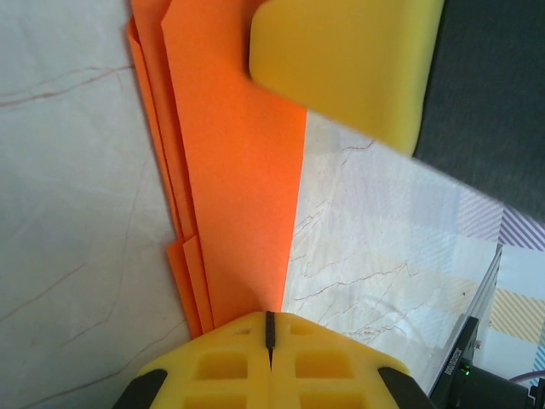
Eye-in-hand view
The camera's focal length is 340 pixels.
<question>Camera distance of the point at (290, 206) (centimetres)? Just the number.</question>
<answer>9.4</answer>
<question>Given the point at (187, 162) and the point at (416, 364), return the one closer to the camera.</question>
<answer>point at (187, 162)</answer>
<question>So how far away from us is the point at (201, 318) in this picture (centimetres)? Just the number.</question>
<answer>7.7</answer>
